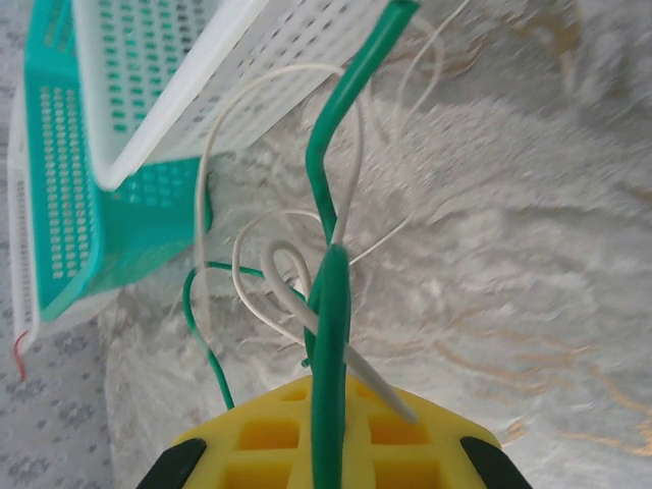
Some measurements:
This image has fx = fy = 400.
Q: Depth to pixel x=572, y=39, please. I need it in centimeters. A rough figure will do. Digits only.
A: 15
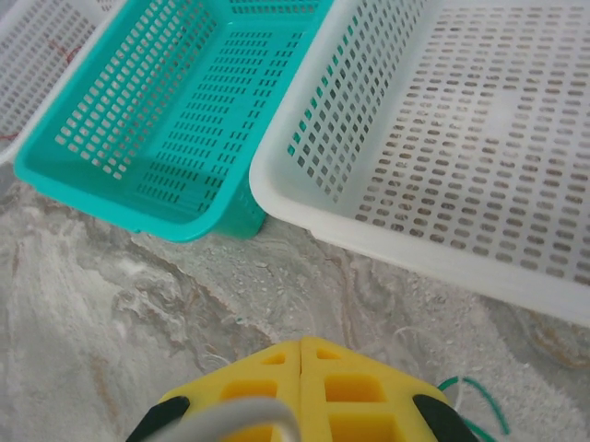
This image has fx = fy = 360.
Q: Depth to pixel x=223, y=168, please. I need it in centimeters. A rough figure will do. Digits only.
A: 39
